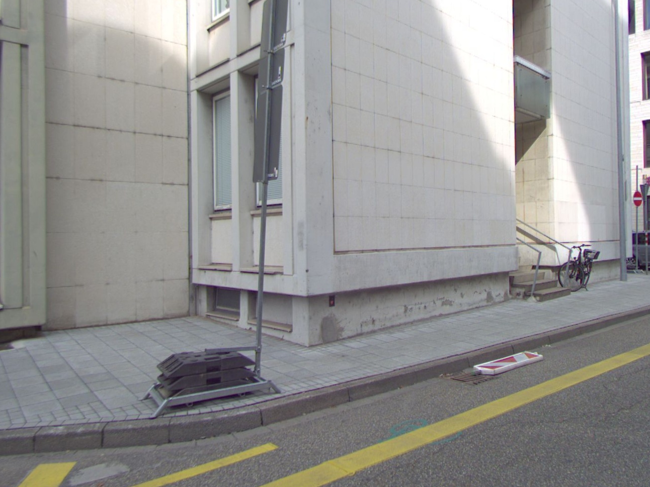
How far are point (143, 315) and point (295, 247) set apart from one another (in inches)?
128

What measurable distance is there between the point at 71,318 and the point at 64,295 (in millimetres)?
352

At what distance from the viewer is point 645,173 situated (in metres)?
27.5

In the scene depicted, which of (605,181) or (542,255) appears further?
(605,181)

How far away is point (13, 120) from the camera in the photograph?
6.74m

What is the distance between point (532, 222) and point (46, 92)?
415 inches

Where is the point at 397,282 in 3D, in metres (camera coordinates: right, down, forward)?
(1.11, 0.57, 7.67)

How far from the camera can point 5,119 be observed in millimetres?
6669

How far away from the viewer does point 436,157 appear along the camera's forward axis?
8475 mm

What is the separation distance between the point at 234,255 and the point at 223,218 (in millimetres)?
1048

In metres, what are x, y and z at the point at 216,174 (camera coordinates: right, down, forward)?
(-1.90, -1.16, 8.68)

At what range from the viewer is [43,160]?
695cm

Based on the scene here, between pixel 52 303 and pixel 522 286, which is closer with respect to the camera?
pixel 52 303

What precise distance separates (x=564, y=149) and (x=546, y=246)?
2340 millimetres

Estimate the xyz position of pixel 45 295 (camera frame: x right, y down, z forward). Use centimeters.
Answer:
(-416, 74, 746)

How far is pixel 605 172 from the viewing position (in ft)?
46.0

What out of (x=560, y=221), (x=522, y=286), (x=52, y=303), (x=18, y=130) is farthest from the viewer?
(x=560, y=221)

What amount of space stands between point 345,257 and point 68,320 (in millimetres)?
4340

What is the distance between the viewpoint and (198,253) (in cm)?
864

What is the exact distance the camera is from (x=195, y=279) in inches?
342

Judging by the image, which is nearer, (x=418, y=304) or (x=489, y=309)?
(x=418, y=304)

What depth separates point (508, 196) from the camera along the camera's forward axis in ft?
33.5

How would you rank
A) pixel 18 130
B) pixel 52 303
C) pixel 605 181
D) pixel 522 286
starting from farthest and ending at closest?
pixel 605 181, pixel 522 286, pixel 52 303, pixel 18 130
